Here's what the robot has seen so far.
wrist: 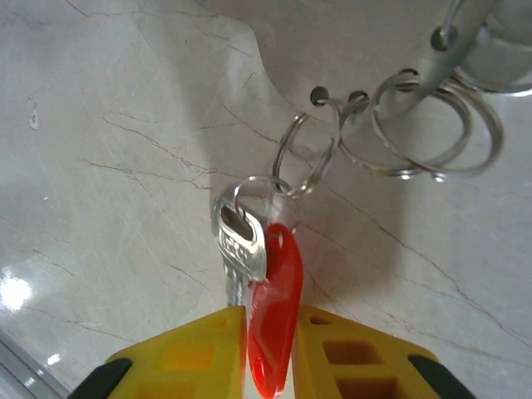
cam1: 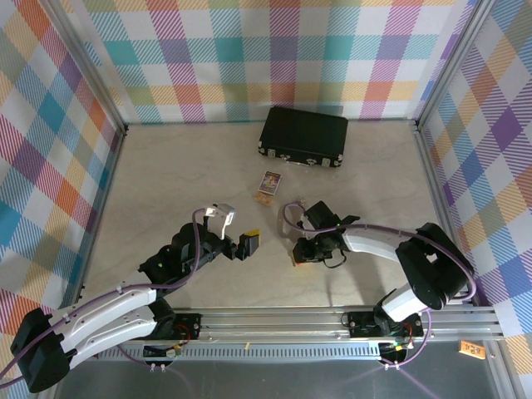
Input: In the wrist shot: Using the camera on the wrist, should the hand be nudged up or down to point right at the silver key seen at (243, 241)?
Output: up
